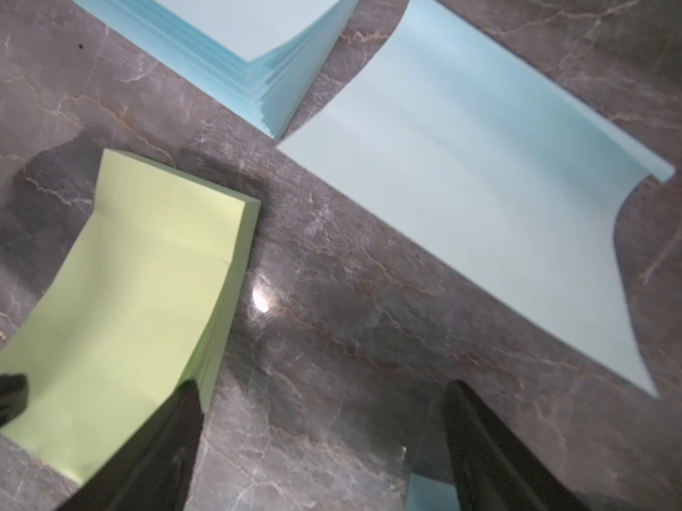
- To reach the green page located at (127, 325), which way would the blue page located at (460, 146) need to slide across the image, right or left? Answer in JSON.
- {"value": "left"}
- which way vertically in the image should the gripper go to move toward the green page located at (127, 325), down or up? Answer in JSON.
- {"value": "up"}
- Tell me whether the green page located at (127, 325) needs to go down or up in the image to reach the blue page located at (460, 146). Answer in JSON.
- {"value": "up"}
- Would the fingertips overshoot the blue page located at (460, 146) if the gripper advanced 0.8 inches? Answer in JSON.
- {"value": false}
